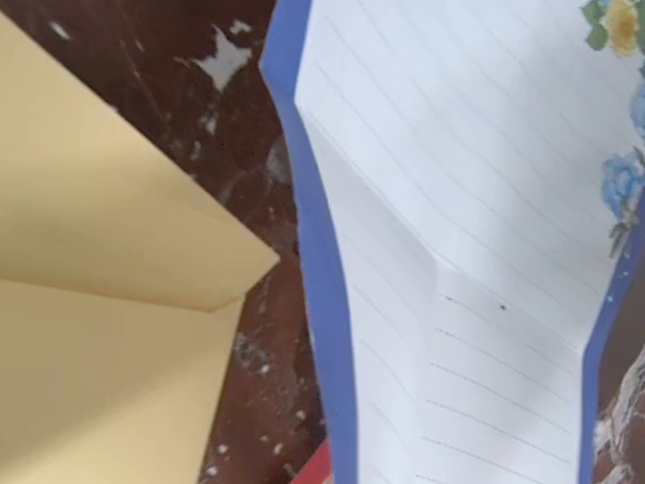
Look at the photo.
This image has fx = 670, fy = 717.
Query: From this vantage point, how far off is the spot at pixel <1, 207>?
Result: 0.127 meters
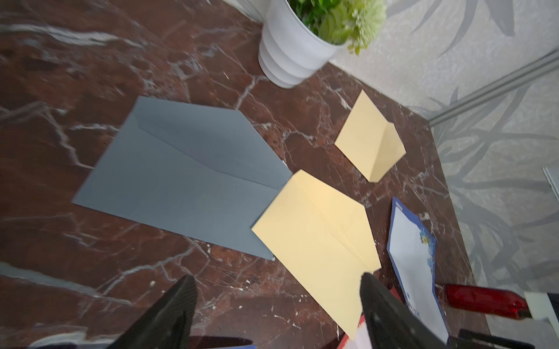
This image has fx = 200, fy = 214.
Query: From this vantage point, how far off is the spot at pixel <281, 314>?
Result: 0.250 meters
